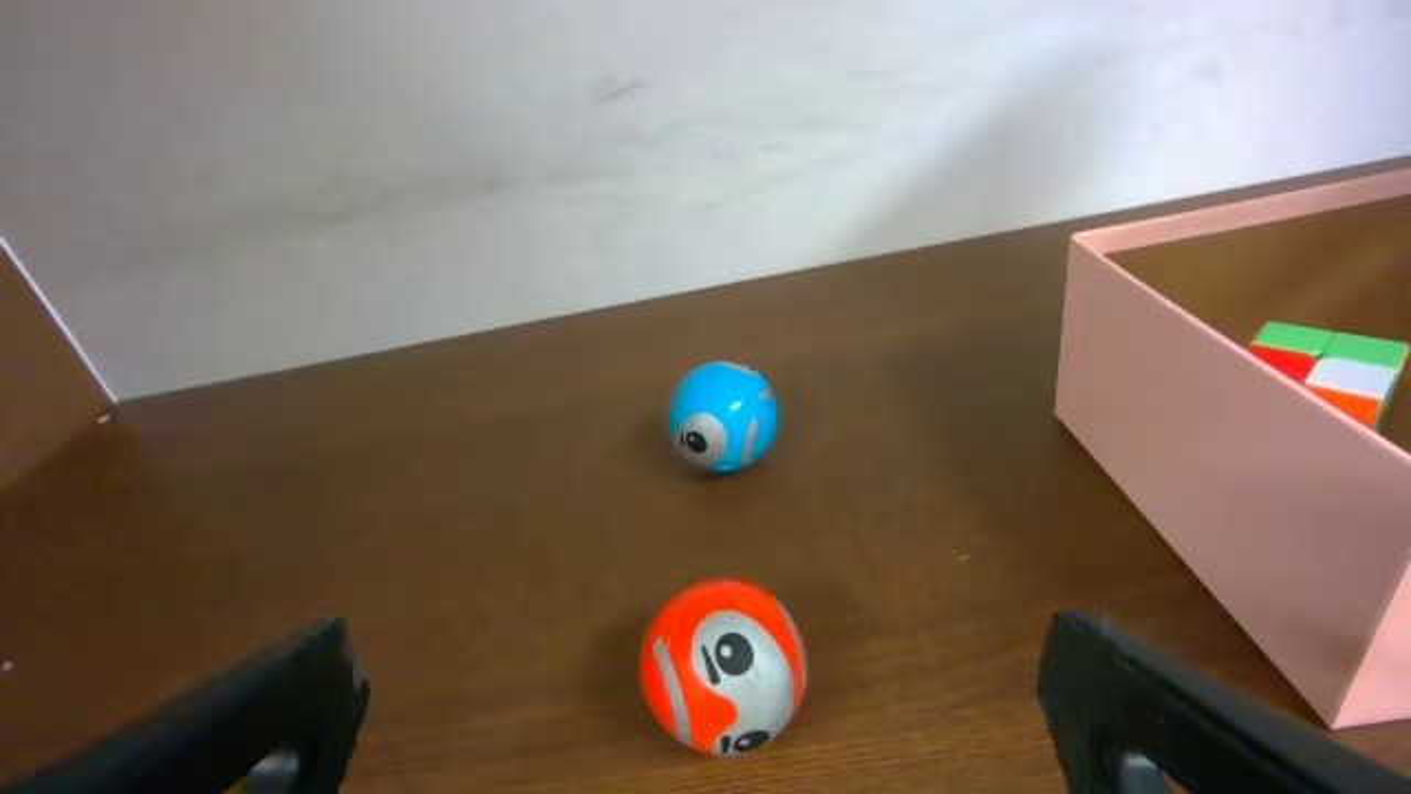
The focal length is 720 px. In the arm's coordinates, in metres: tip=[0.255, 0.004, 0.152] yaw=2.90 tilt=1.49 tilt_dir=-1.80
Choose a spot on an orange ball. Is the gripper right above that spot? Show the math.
Orange ball: pixel (722, 642)
Going straight down, the gripper lands: below the image
Error right in the image ≈ -0.014 m
Error up in the image ≈ 0.090 m
Image right, in the arm's axes = (cos(yaw), sin(yaw)) = (cos(2.90), sin(2.90)) = (-0.971, 0.239)
Image up, in the arm's axes = (-sin(yaw), cos(yaw)) = (-0.239, -0.971)
Move = error right · image right + error up · image up = -0.014 · (-0.971, 0.239) + 0.090 · (-0.239, -0.971) = (-0.008, -0.091) m
Target = tip + move = (0.255, 0.004) + (-0.008, -0.091) = (0.247, -0.087) m
Distance to move = √((-0.008)² + (-0.091)²) = 0.091 m
Lined up (within 0.02 m)? 0.091 ≥ 0.02, so no
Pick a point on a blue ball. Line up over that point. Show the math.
Blue ball: pixel (722, 404)
Going straight down, the gripper lands: below the image
Error right in the image ≈ -0.013 m
Error up in the image ≈ 0.247 m
Image right, in the arm's axes = (cos(yaw), sin(yaw)) = (cos(2.90), sin(2.90)) = (-0.971, 0.239)
Image up, in the arm's axes = (-sin(yaw), cos(yaw)) = (-0.239, -0.971)
Move = error right · image right + error up · image up = -0.013 · (-0.971, 0.239) + 0.247 · (-0.239, -0.971) = (-0.046, -0.243) m
Target = tip + move = (0.255, 0.004) + (-0.046, -0.243) = (0.209, -0.239) m
Distance to move = √((-0.046)² + (-0.243)²) = 0.247 m
Lined up before moving (within 0.02 m)? 0.247 ≥ 0.02, so no
